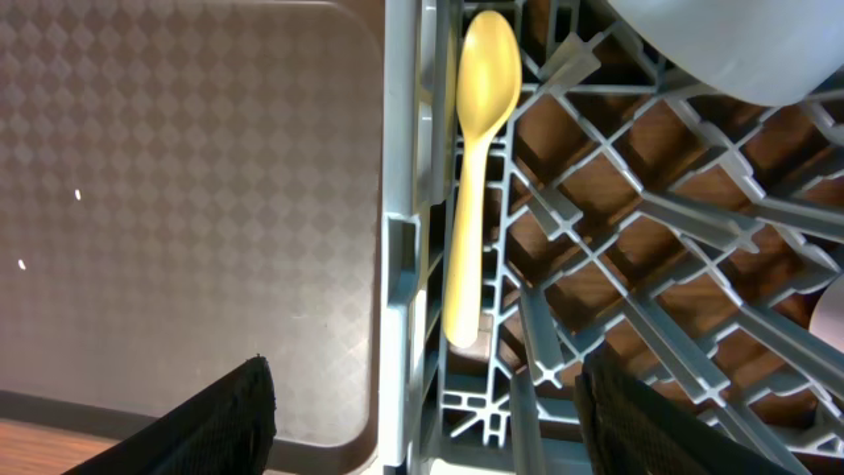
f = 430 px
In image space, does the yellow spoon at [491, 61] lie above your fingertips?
yes
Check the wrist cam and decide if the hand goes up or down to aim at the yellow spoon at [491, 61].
up
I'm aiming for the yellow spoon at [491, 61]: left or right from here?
right
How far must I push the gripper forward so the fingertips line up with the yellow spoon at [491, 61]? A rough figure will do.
13 cm
